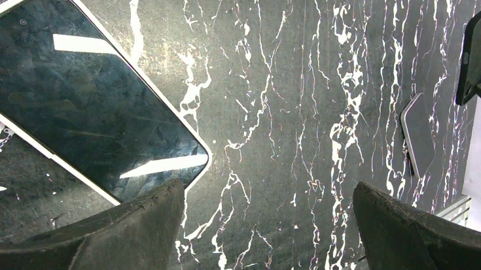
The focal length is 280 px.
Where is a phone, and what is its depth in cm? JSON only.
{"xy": [86, 108], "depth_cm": 17.1}
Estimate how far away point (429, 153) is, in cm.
53.6
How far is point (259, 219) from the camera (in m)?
0.292
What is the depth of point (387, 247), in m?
0.105
